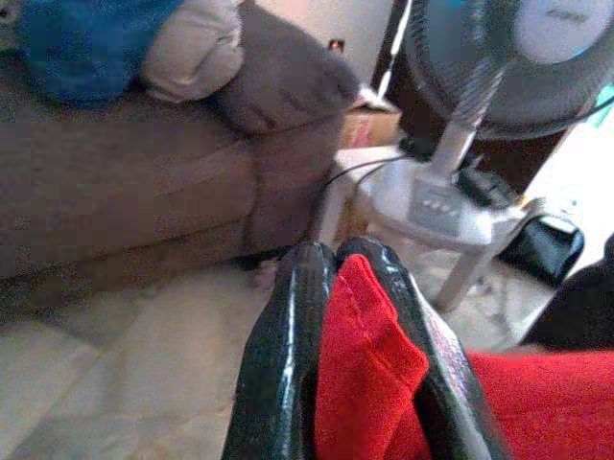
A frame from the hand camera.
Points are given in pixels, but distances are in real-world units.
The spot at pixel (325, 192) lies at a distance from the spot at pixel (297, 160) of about 14 centimetres.
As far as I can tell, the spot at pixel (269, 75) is 67 centimetres from the camera.
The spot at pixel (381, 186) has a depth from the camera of 77 centimetres.
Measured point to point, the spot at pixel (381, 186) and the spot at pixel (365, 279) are 72 centimetres apart.
